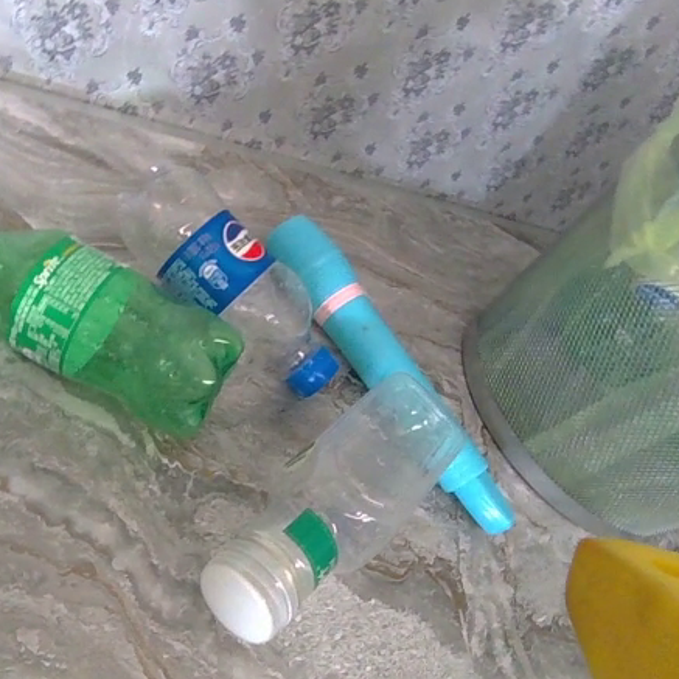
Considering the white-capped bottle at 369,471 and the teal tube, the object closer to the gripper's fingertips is the white-capped bottle.
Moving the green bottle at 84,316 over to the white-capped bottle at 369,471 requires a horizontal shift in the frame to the right.
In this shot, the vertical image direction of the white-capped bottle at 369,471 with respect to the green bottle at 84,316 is down.
